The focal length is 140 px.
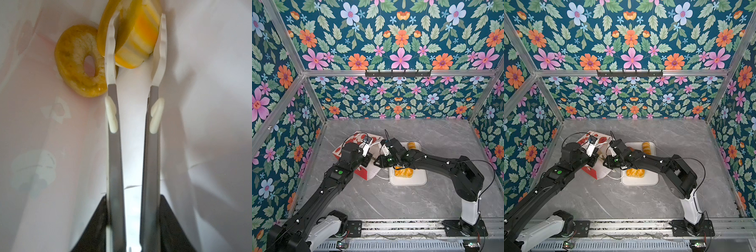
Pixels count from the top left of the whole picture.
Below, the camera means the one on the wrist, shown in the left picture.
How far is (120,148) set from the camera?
9.5 cm

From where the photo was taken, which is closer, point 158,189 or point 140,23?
point 158,189

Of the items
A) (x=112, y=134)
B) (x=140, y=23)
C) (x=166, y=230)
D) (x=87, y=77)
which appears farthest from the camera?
(x=87, y=77)

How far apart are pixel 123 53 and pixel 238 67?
10.5cm

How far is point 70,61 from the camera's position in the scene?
0.670 feet

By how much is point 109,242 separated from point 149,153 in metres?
0.048

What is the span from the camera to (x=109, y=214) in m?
0.077

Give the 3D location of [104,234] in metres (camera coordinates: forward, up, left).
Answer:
(0.075, -0.052, 0.011)

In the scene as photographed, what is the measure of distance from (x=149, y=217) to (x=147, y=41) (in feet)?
0.470

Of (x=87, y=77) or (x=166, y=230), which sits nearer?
(x=166, y=230)

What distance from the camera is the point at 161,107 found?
0.094 metres

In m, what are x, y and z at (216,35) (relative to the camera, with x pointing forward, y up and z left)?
(0.095, 0.060, -0.064)

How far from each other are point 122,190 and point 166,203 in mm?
27

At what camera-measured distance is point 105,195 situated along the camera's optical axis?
0.089 meters

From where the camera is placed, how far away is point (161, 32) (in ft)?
0.421

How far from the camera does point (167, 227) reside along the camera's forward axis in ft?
0.224

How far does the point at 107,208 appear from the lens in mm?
80
